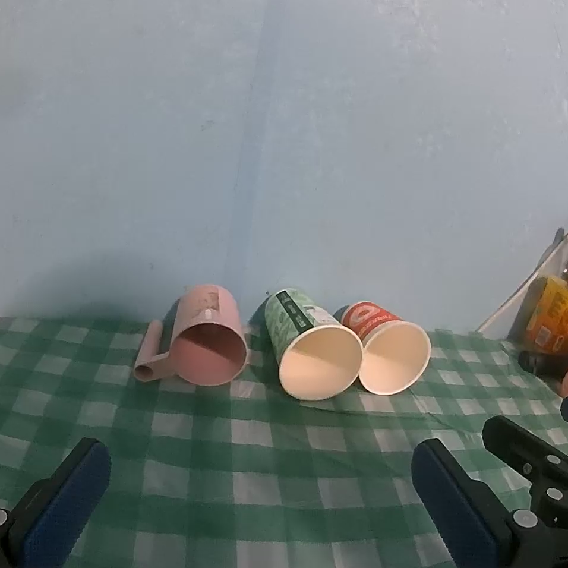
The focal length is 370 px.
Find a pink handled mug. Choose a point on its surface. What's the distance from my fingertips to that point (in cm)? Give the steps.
Where the fingertips would meet: pixel (258, 430), depth ≈ 13.1 cm
Pink handled mug: pixel (207, 353), depth ≈ 37.6 cm
Forward = object depth − fingertip depth = 37.6 − 13.1 = 24.5 cm
Right of the fingertips ≈ -5.3 cm
Down from the fingertips ≈ -1.6 cm
Straight-line distance = √(forward² + right² + down²) = √(24.5² + (-5.3)² + (-1.6)²) = 25.1 cm
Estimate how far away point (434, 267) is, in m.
0.471
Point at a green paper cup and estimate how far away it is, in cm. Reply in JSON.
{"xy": [319, 353], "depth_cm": 37.9}
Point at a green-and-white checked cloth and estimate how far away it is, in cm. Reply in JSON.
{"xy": [259, 551], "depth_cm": 22.2}
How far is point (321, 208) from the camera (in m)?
0.404
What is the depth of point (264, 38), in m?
0.286
